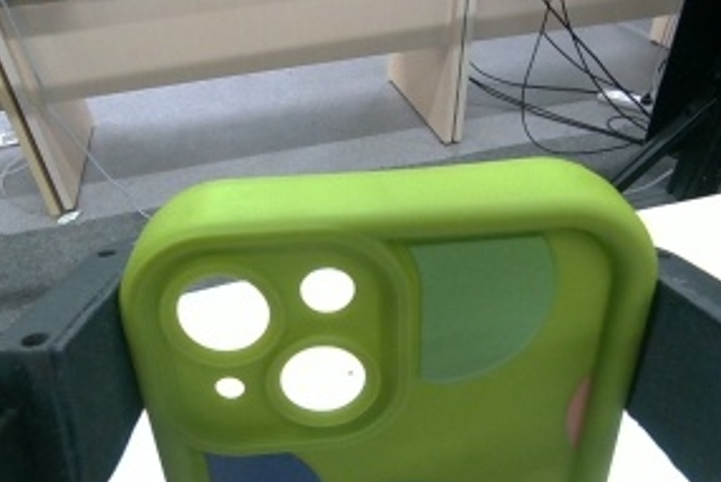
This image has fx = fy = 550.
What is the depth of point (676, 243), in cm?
37.7
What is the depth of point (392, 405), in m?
0.080
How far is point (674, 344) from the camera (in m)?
0.074
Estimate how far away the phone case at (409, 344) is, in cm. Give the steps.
Actual size: about 7.3 cm
Edge pixels: (129, 344), (639, 344)
Size in the image = 639 - 129 = 510 px
Depth = focal length * actual size / size in the image = 550 * 7.3 / 510 = 7.9 cm
